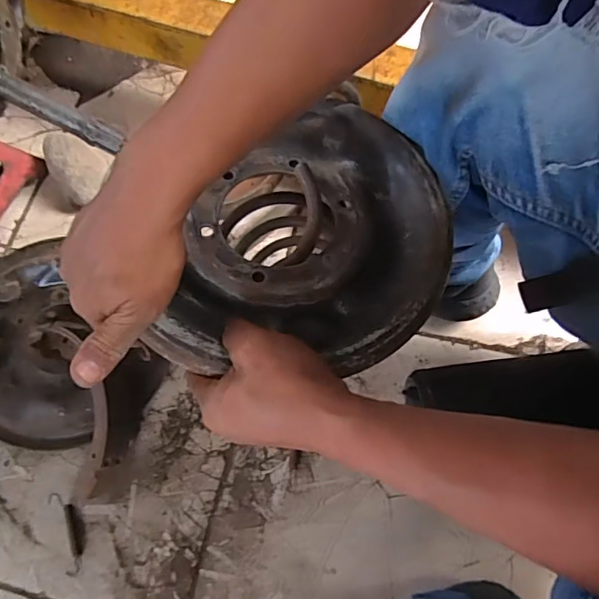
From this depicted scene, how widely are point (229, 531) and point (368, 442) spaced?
39.2 cm

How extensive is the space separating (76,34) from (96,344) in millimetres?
642

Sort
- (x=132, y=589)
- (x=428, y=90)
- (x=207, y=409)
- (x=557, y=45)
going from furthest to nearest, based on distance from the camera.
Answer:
(x=132, y=589)
(x=428, y=90)
(x=207, y=409)
(x=557, y=45)

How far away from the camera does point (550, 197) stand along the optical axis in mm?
327

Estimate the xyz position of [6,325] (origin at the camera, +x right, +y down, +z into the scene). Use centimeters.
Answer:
(-37.5, 3.3, 65.2)

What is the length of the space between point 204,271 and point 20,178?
1.743 ft

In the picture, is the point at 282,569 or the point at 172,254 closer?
the point at 172,254

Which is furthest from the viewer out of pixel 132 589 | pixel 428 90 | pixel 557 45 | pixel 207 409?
pixel 132 589

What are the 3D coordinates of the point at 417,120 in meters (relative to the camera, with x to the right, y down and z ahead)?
(0.096, -0.146, 0.415)

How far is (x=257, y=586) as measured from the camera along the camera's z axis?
575mm

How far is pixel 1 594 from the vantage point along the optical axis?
57.2 cm

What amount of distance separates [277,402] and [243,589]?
391 mm

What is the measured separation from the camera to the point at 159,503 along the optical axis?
1.996ft

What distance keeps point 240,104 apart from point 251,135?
19 millimetres

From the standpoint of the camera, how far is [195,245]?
0.386 metres

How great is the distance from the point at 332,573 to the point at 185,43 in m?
0.693

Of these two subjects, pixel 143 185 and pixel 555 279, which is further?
pixel 555 279

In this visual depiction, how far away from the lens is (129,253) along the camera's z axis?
11.69 inches

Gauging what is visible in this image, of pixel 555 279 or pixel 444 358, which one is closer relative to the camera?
pixel 555 279

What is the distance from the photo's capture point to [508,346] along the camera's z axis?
0.662 meters

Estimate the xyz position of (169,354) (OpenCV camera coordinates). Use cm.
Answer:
(-8.6, 3.6, 33.8)

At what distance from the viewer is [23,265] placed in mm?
677

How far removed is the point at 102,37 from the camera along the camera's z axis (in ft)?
2.388
